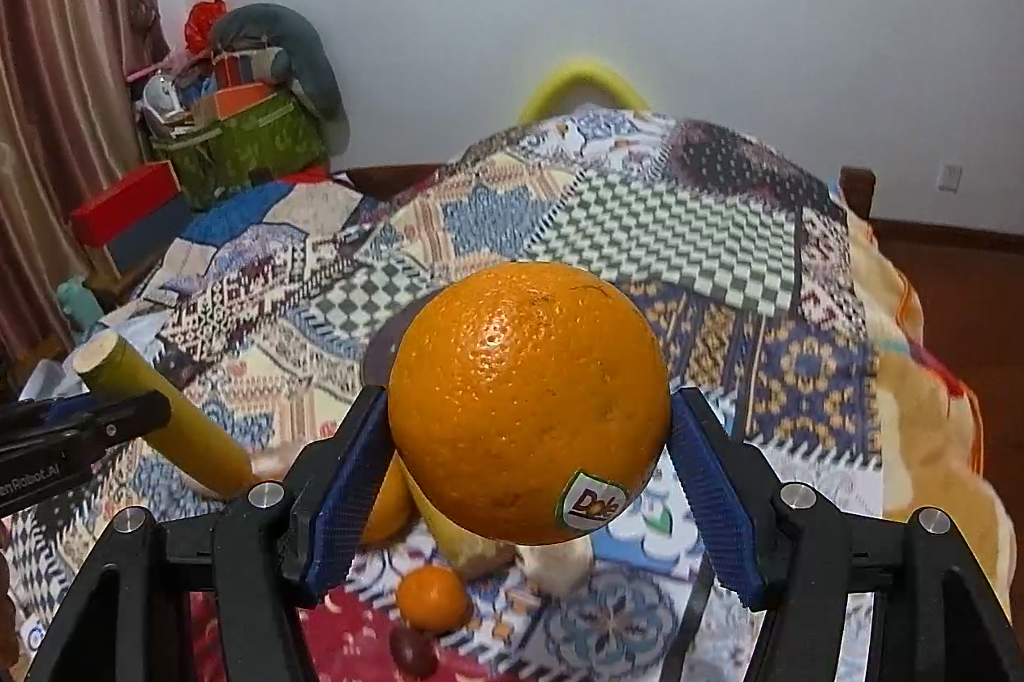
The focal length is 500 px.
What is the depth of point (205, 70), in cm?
145.6
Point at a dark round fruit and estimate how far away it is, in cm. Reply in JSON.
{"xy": [412, 650], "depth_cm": 17.1}
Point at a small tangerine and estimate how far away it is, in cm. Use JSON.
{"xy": [432, 598], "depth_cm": 18.6}
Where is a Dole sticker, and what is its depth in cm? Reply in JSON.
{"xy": [590, 503], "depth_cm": 9.1}
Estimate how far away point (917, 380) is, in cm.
29.1
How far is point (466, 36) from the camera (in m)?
1.434
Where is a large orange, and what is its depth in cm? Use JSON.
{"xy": [528, 400], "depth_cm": 9.0}
